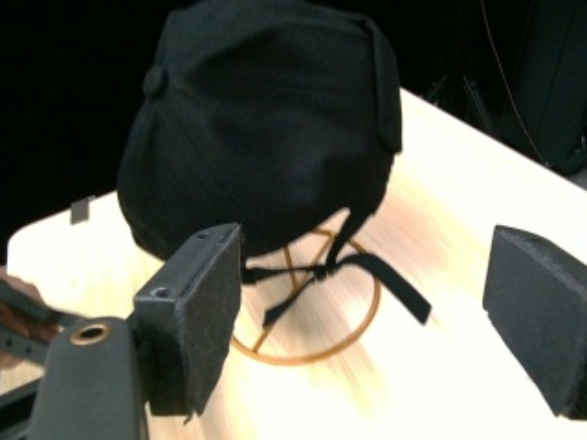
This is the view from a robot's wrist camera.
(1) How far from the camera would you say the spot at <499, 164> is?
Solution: 0.462 meters
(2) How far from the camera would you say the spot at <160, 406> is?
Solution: 0.073 meters
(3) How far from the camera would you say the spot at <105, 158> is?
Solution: 1.117 meters
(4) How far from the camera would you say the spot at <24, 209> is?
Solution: 1.110 meters
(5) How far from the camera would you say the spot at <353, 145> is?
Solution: 0.213 meters
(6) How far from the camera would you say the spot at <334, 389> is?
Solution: 0.311 meters
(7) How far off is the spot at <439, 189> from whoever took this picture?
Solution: 0.450 meters
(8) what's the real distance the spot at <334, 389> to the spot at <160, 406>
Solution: 0.265 meters
